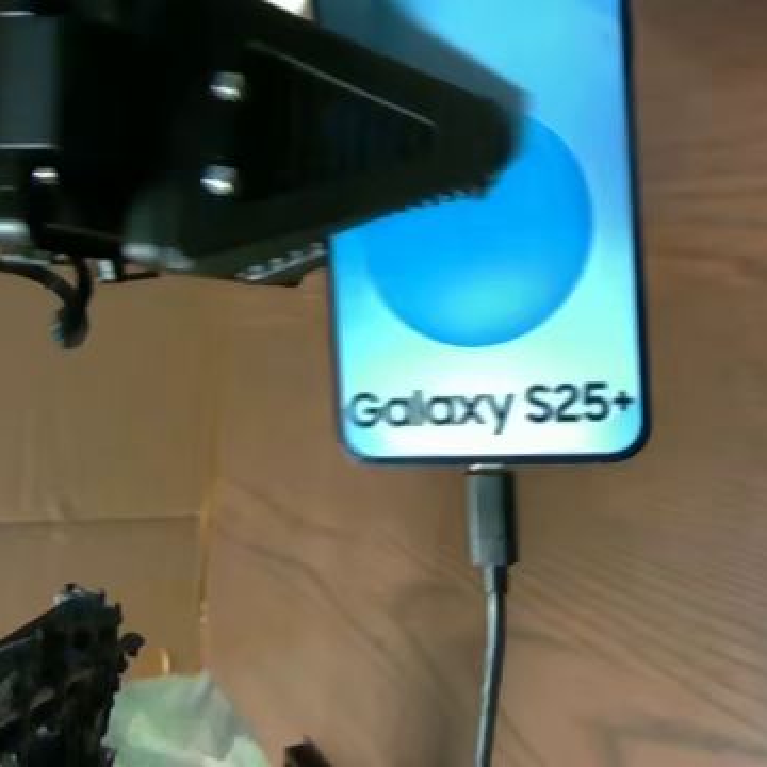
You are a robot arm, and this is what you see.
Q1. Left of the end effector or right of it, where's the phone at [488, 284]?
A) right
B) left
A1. A

